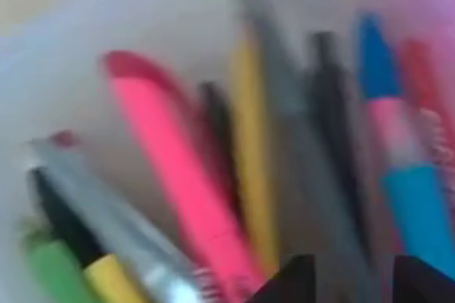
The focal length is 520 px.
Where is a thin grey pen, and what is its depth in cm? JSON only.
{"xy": [281, 74], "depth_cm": 13.7}
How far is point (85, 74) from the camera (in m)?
0.158
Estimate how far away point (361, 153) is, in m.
0.139
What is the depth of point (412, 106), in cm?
13.7
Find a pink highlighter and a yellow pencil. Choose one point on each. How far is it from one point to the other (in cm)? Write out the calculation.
Pink highlighter: at (211, 225), depth ≈ 12.9 cm
Yellow pencil: at (246, 66), depth ≈ 13.8 cm
Gap in the image plane ≈ 4.2 cm
Depth gap = 13.8 - 12.9 = 0.9 cm
Straight-line distance = √(gap in the image plane² + depth gap²) = √(4.2² + 0.9²) = 4.3 cm
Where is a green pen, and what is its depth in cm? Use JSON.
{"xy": [55, 265], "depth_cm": 13.8}
